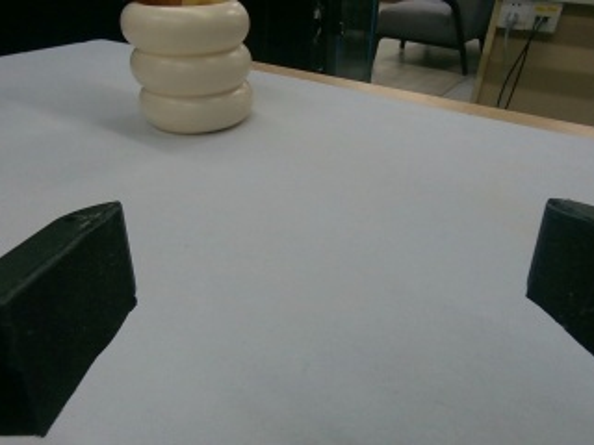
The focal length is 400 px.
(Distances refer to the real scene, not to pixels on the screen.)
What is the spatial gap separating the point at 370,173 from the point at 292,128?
0.10m

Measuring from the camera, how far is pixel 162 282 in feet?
0.67

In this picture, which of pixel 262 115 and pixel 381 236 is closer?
pixel 381 236

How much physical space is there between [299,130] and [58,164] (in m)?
0.20

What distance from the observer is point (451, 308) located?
0.19 m

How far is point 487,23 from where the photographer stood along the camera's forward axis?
3211 mm

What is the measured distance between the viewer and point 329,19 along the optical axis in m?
1.55

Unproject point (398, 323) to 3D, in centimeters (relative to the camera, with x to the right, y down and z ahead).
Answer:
(4.6, 4.6, 18.2)

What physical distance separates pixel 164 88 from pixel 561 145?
336 millimetres

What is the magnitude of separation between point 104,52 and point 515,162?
22.47 inches

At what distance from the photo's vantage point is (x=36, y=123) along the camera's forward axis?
14.61 inches

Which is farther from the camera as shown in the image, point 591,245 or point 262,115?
point 262,115

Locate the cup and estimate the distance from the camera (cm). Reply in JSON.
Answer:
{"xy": [188, 71], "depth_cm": 31.7}

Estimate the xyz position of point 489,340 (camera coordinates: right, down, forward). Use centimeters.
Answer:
(8.4, 5.1, 17.4)

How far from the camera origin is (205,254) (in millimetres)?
221

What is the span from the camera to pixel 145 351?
0.559 feet

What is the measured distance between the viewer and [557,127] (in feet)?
1.42
